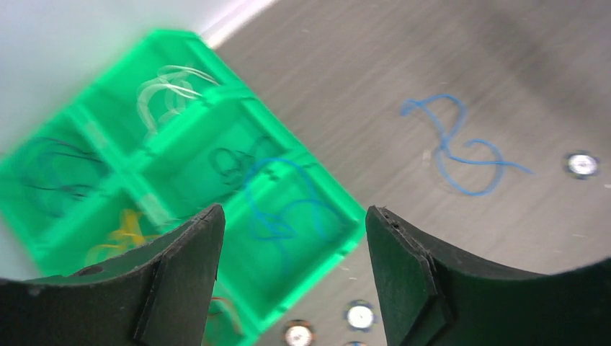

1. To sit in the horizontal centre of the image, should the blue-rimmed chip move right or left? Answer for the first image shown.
left
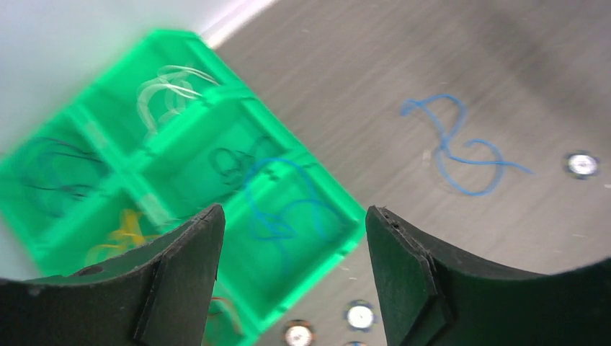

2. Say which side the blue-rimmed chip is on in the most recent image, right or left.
right
